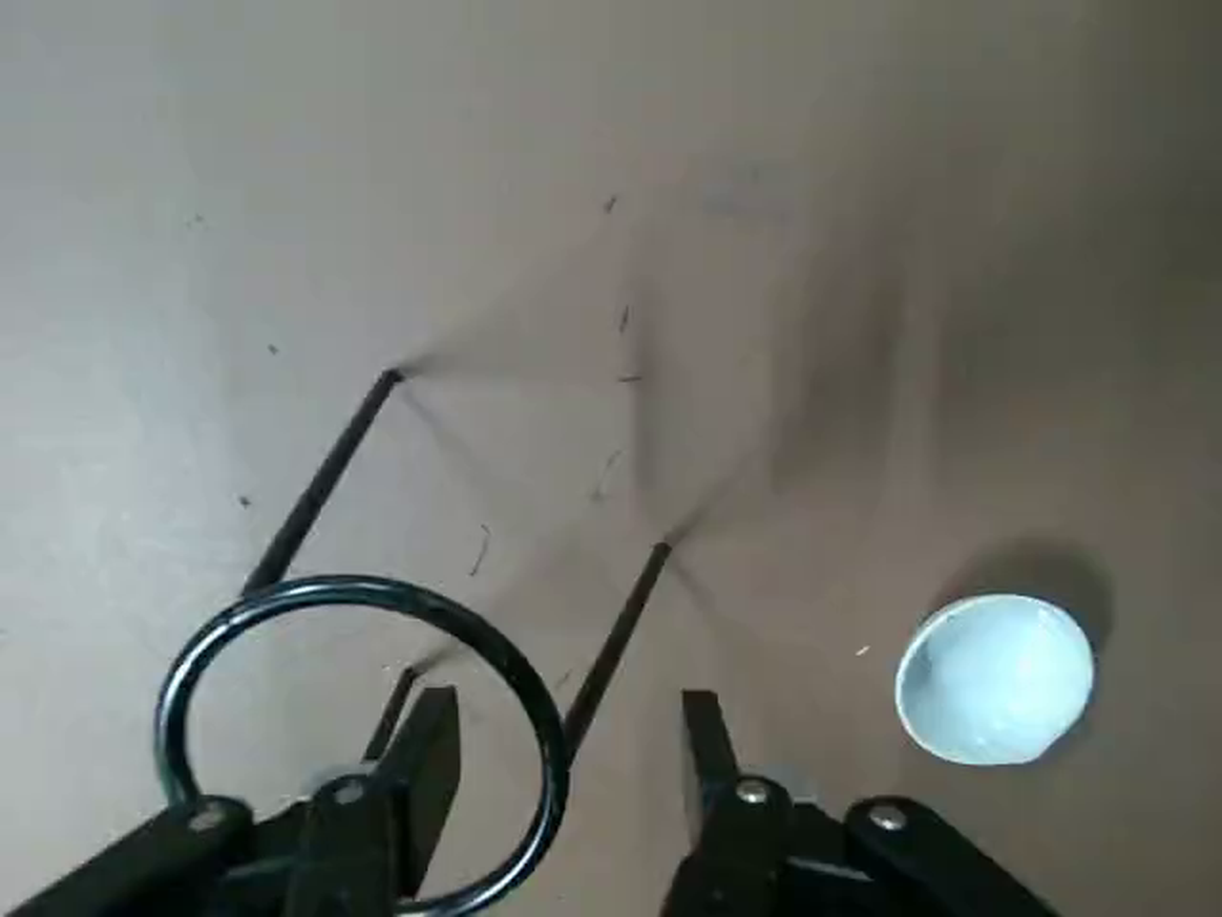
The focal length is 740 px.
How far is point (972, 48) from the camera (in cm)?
21.6
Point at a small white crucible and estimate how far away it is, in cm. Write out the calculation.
Position in the image: (995, 679)
Endpoints: (896, 680), (1095, 680)
Size in pixels = 1095 - 896 = 199 px
Real size ≈ 6.5 cm
Depth = focal length · real size / size in pixels = 740 · 6.5 / 199 = 24.2 cm
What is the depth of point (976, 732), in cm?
26.6
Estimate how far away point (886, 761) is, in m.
0.28
